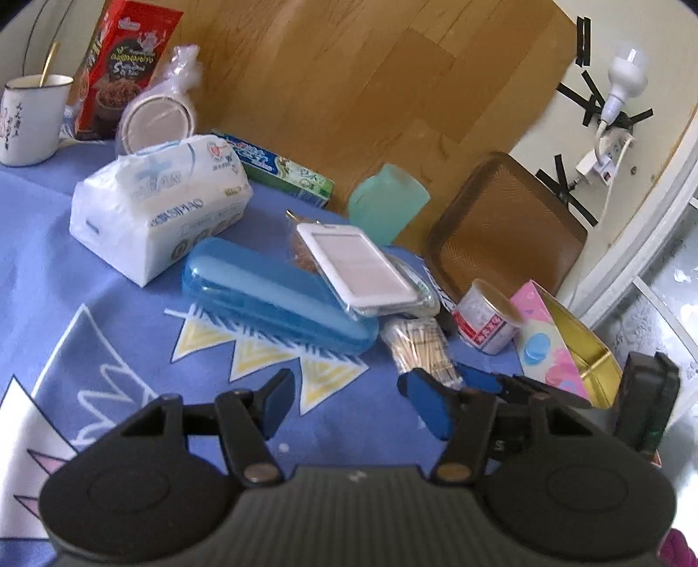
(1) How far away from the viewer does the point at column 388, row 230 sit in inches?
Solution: 17.6 inches.
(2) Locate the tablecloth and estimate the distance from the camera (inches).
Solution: column 87, row 305, 5.5 inches
